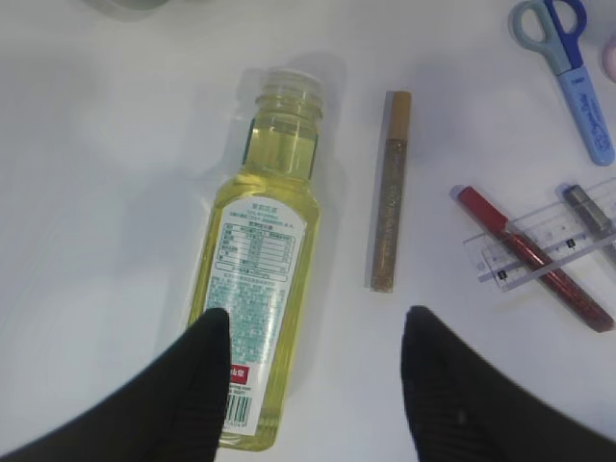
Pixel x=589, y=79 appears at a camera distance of 0.320 metres.
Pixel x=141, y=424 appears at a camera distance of 0.070 metres.
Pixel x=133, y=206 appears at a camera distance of 0.302 metres.
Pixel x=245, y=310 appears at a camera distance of 0.240 metres.
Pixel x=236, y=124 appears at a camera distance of 0.310 metres.
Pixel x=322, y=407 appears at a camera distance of 0.302 metres.
